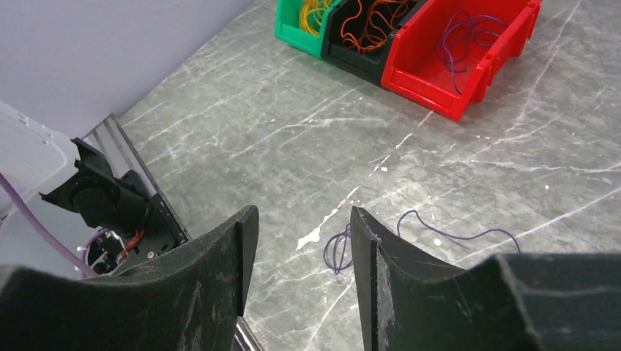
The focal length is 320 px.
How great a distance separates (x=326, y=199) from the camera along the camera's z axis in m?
0.419

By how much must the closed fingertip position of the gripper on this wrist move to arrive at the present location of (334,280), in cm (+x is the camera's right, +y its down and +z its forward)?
(2.7, 10.5, 21.8)

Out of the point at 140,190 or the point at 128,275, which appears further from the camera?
the point at 140,190

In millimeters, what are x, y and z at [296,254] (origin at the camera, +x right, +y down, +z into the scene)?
(-24, 100, 396)

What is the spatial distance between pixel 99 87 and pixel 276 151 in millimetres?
417

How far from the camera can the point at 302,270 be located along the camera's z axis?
0.385 meters

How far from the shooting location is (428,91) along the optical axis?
398 millimetres

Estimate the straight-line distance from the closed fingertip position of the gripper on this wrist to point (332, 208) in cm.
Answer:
26.3

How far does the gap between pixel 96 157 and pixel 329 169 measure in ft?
1.024

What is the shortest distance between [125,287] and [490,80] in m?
0.433

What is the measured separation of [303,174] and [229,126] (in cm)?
17.9

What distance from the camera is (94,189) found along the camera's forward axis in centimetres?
39.1

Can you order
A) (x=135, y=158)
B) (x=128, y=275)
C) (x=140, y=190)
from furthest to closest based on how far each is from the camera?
(x=135, y=158) → (x=140, y=190) → (x=128, y=275)

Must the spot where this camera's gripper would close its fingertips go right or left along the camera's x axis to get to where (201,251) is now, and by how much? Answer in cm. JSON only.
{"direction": "left", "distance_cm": 2.6}

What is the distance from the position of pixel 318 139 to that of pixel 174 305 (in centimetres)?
41.6

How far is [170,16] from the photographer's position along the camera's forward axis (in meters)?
0.630

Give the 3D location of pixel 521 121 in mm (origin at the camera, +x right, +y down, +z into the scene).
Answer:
(251, -65, 384)

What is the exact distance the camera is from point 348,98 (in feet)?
1.599

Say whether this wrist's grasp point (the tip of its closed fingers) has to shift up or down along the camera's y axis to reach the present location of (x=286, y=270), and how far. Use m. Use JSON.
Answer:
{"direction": "down", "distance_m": 0.101}

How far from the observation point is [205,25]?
68.3 centimetres

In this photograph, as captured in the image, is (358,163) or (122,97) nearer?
(358,163)

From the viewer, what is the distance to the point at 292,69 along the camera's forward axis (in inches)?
22.02

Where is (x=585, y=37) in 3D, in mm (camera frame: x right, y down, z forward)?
(351, -178, 409)

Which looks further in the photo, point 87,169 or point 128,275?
point 87,169

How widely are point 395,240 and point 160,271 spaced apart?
0.215ft

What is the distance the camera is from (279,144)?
0.488 m

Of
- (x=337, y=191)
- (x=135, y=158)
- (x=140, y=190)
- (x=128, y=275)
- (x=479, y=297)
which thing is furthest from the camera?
(x=135, y=158)
